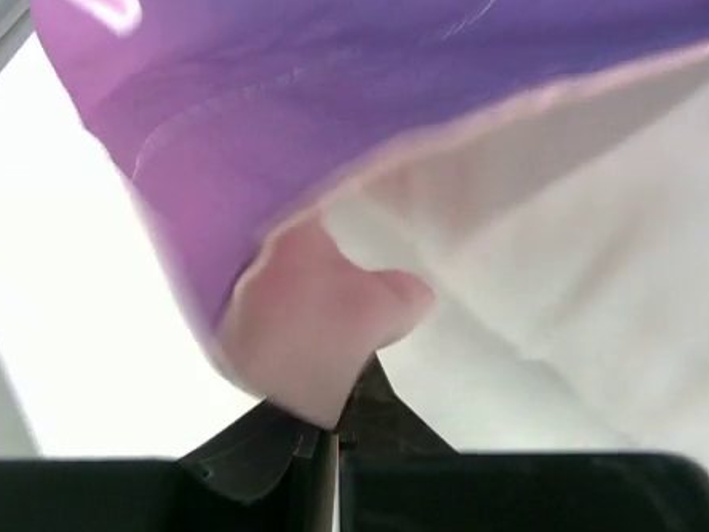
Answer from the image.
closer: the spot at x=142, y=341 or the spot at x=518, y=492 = the spot at x=518, y=492
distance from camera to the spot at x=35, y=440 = 44.1 cm
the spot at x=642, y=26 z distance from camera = 21.6 cm
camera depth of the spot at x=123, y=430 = 40.0 cm
